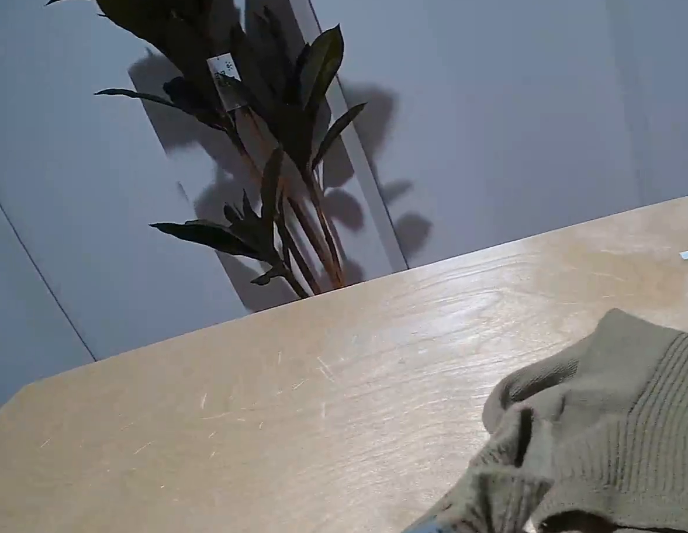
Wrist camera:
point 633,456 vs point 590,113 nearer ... point 633,456
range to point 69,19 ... 1.82 m
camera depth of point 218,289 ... 2.07 m
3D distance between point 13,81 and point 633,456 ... 2.20 m
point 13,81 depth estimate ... 1.93 m
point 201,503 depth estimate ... 0.30 m
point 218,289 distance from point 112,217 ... 0.41 m
